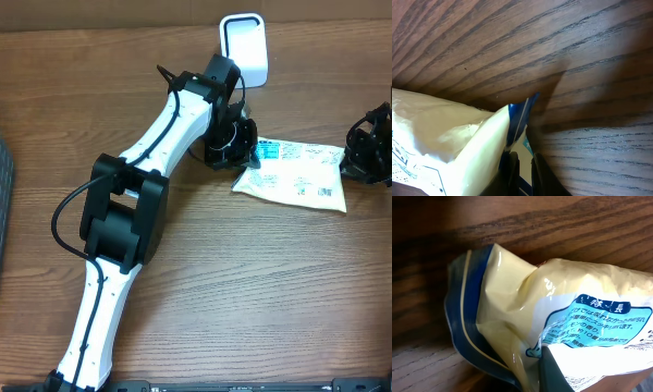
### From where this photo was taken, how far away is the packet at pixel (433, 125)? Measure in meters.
0.094 m

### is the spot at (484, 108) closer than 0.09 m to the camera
no

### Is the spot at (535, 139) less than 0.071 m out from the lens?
no

